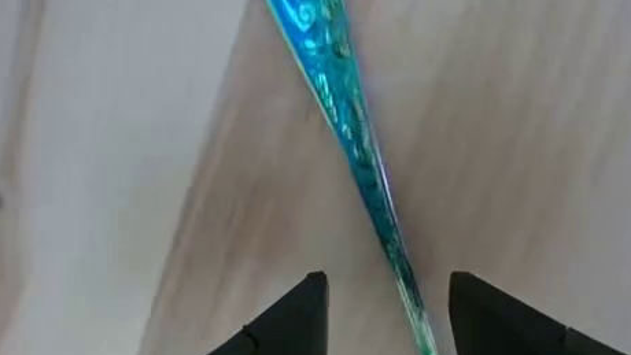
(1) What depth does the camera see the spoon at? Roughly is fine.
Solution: roughly 4 inches
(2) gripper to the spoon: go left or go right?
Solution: left
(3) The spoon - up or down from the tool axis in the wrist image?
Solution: up
